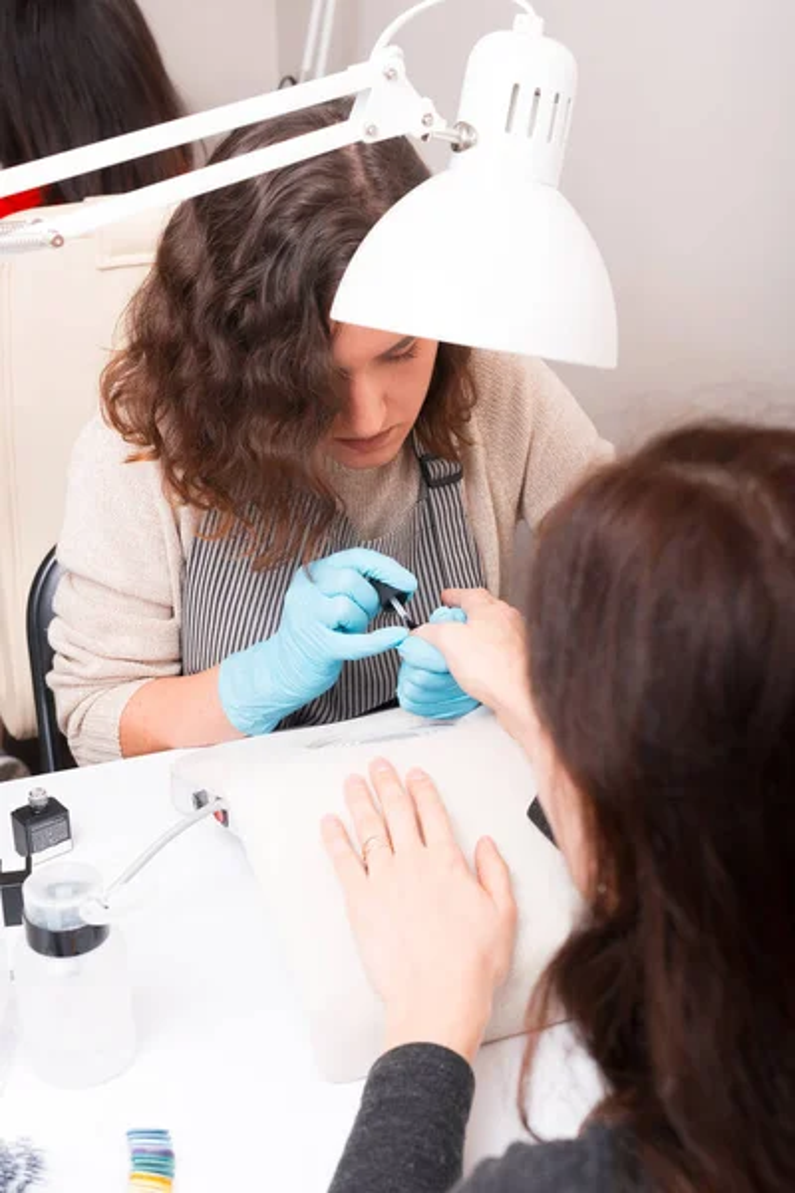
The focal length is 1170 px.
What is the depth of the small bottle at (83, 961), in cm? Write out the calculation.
Endpoints: (59, 860), (85, 1087)
True size ≈ 15.2 cm
Apparent size = sqrt((85 - 59)^2 + (1087 - 860)^2) = 228 px
Depth = focal length * true size / apparent size = 1170 * 15.2 / 228 = 78.0 cm
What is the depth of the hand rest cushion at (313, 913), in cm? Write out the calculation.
Endpoints: (360, 718), (489, 1042)
True size ≈ 26.2 cm
Apparent size = sqrt((489 - 360)^2 + (1042 - 718)^2) = 349 px
Depth = focal length * true size / apparent size = 1170 * 26.2 / 349 = 87.8 cm
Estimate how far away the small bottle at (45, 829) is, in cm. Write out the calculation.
Endpoints: (39, 788), (39, 861)
True size ≈ 6.2 cm
Apparent size = 861 - 788 = 73 px
Depth = focal length * true size / apparent size = 1170 * 6.2 / 73 = 99.4 cm
